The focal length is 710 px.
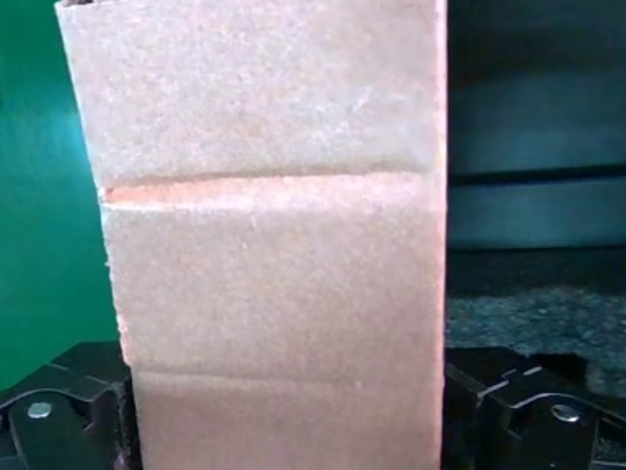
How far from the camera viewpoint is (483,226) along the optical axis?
456mm

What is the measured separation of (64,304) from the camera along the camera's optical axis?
1321mm

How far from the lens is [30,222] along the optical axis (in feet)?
4.19

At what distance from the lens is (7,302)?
1358 millimetres

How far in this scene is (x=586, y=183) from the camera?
1.420 feet

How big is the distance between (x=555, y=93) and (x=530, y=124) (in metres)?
0.02

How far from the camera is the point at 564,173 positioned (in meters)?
0.46

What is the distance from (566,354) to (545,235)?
0.08 m

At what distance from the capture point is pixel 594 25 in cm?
43.6

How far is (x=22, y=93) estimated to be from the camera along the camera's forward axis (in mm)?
1194

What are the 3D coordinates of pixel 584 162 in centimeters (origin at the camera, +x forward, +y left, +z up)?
(45.4, -16.1, 4.2)

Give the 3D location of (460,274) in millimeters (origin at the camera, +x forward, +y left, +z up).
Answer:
(431, -85, -24)
